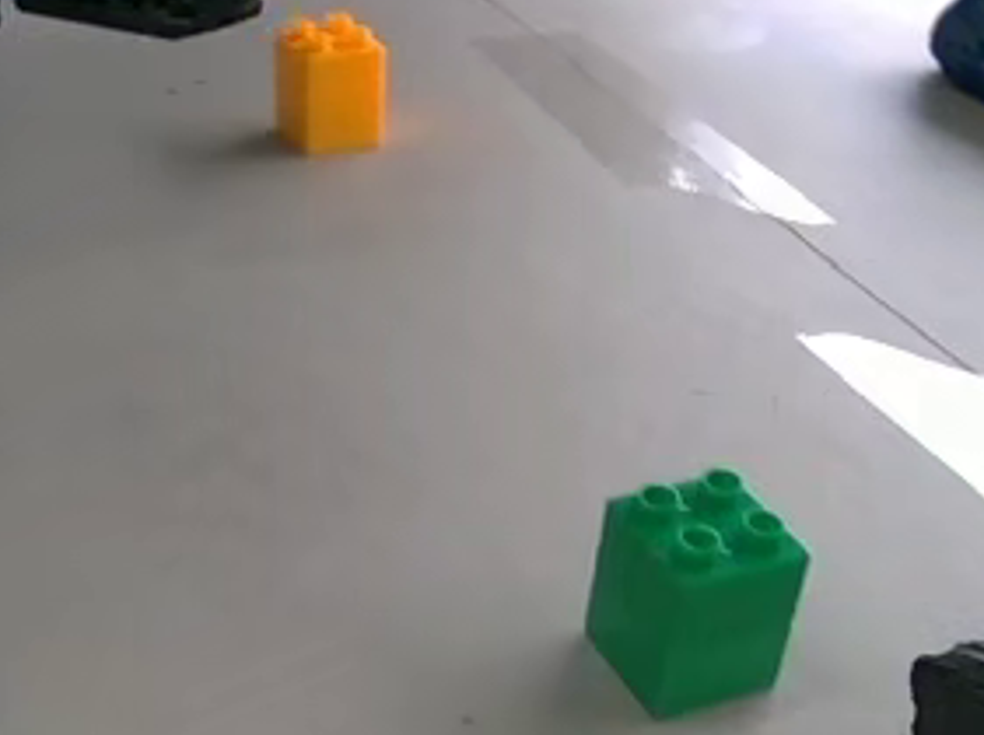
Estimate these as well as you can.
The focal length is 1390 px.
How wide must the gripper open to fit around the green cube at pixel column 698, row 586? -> 1.7 inches
